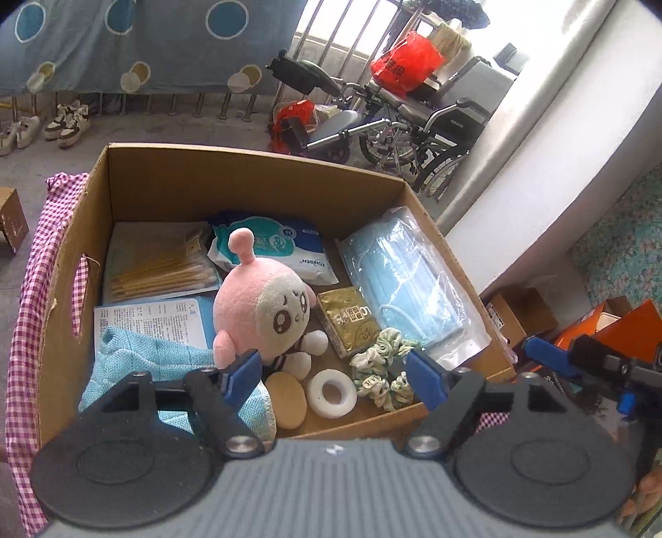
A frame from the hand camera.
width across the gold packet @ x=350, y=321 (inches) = 2
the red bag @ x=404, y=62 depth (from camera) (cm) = 108
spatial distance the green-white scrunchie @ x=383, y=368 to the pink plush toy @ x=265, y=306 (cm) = 14
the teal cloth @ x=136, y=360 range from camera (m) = 0.20
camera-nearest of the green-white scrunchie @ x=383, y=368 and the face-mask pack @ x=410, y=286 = green-white scrunchie
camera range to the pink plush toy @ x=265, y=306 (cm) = 25
